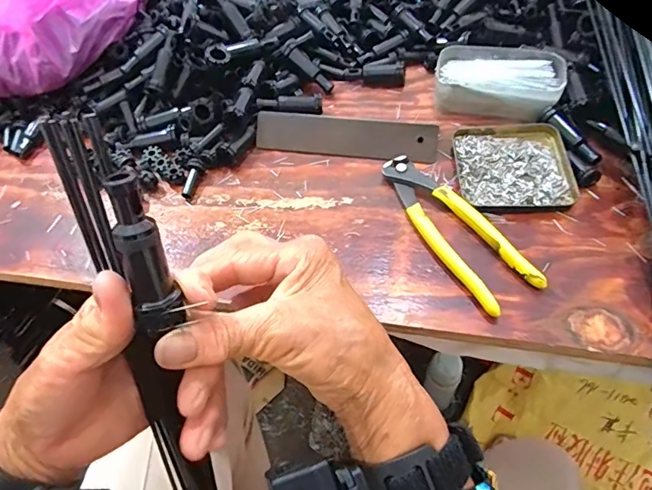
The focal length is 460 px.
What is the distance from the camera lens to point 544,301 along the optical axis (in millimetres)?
348

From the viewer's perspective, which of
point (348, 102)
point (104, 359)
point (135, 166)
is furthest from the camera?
point (348, 102)

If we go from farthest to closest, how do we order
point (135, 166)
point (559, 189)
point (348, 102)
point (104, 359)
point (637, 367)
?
point (348, 102), point (135, 166), point (559, 189), point (637, 367), point (104, 359)

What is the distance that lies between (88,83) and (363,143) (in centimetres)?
31.2

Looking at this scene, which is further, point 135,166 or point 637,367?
point 135,166

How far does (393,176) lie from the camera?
0.42m

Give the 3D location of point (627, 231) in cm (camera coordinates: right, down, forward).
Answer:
(24.4, -1.1, 37.5)

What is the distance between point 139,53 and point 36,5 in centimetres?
9.9

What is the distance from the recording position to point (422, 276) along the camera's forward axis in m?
0.37

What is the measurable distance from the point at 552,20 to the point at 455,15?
99 mm

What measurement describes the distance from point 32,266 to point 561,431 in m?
0.93

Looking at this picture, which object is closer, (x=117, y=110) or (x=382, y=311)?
(x=382, y=311)

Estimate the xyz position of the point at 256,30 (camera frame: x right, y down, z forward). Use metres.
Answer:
(-0.077, -0.237, 0.513)

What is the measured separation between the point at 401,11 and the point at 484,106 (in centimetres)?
16.2

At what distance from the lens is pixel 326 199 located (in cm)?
42.3

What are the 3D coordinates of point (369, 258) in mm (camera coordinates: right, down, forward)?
(36, 11, 382)

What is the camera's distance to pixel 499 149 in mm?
431

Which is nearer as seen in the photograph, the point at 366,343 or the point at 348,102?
the point at 366,343

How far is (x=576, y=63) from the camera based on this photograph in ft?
1.47

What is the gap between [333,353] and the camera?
0.23 meters

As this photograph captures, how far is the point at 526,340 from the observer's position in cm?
33.2

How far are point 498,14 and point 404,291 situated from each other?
0.35 m

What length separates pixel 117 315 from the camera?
0.671ft
